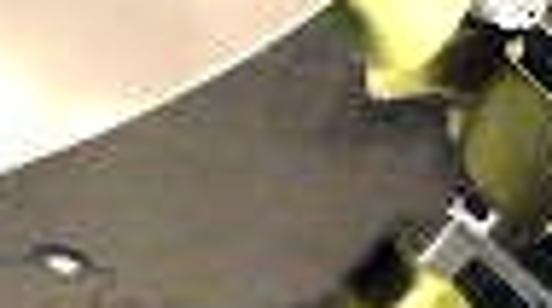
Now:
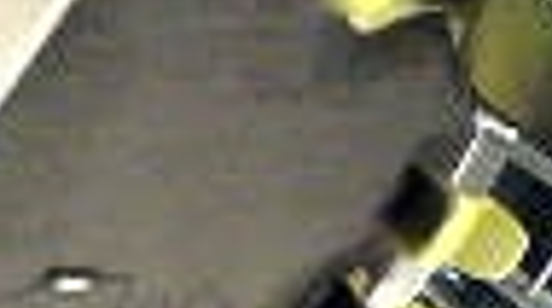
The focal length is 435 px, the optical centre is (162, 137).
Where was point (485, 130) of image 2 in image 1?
[457, 222]
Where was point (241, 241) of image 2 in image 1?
[220, 266]
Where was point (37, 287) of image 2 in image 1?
[30, 259]
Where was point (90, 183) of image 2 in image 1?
[110, 170]
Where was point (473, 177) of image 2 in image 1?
[442, 260]
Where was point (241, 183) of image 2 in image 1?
[236, 209]
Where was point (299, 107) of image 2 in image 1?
[304, 152]
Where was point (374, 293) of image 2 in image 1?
out of view
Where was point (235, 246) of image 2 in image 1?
[213, 270]
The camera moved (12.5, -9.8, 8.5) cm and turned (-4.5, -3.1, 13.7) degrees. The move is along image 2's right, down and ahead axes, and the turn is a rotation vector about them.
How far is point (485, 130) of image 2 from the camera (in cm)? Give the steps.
Same point in image 1: (457, 222)
Lens distortion: too large to triangulate
Depth by eye ≈ 273.5 cm
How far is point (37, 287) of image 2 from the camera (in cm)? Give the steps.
Same point in image 1: (30, 259)
Lens distortion: too large to triangulate
Depth by eye ≈ 123.7 cm
